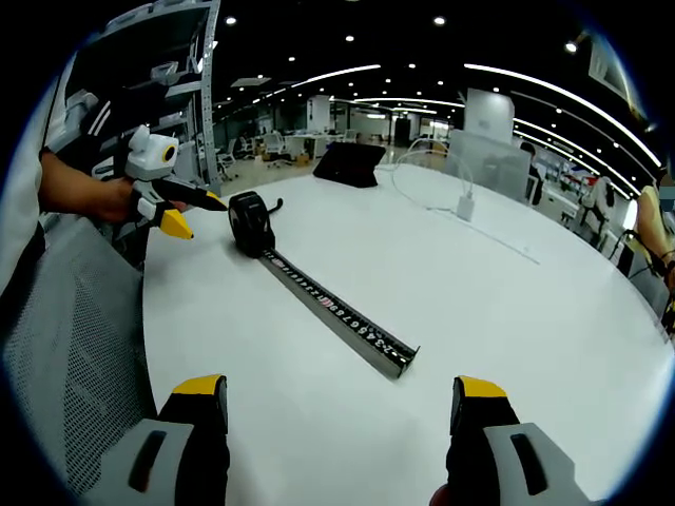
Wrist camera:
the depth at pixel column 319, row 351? Maybe 0.185 meters.
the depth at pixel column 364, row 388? Maybe 0.157 meters.
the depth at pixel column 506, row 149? Maybe 0.807 meters.
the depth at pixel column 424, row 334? Maybe 0.201 meters.
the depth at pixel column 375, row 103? Maybe 4.751 meters.
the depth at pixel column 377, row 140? Maybe 4.935 meters.
